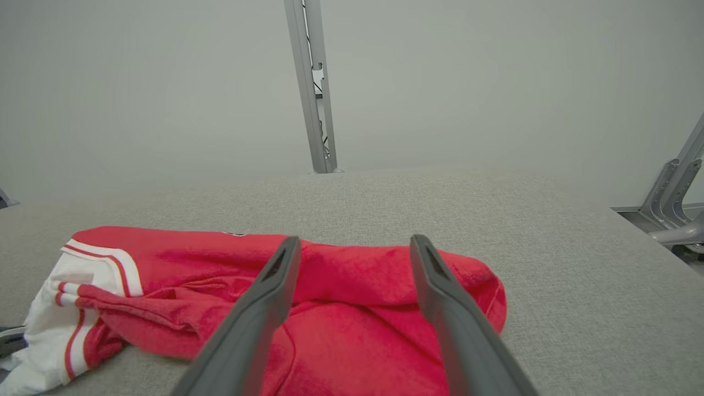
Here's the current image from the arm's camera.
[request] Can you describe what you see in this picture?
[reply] Your two dark gripper fingers are in front of a crumpled red garment with white striped parts on a grey surface, with a pale wall and metal frame pieces behind it.
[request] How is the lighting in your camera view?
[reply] Even and fairly bright.
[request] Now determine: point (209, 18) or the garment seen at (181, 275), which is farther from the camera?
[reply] The more distant is point (209, 18).
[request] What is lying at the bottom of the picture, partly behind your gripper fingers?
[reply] It is a crumpled red and white piece of fabric that looks like a garment.
